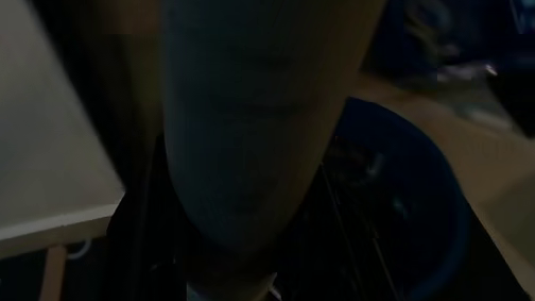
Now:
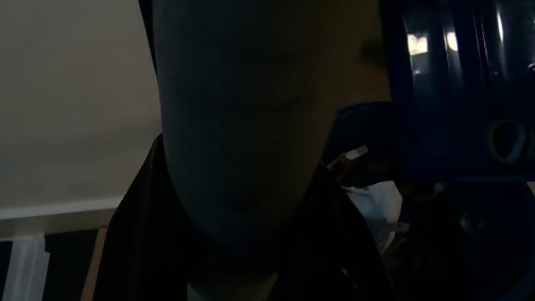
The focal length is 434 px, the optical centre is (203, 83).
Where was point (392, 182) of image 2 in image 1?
hidden
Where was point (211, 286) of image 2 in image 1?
on the gripper
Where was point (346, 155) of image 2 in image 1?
hidden
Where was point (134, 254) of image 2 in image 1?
on the gripper
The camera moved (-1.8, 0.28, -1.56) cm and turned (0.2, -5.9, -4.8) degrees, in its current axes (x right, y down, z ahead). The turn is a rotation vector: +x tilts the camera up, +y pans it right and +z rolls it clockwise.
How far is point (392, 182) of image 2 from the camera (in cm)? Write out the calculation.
In image 1: hidden, so can't triangulate
Depth by eye ~ 67.7 cm
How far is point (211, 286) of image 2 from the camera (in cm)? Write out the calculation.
In image 1: it moves with the camera, so can't triangulate
Depth by eye ~ 8.1 cm
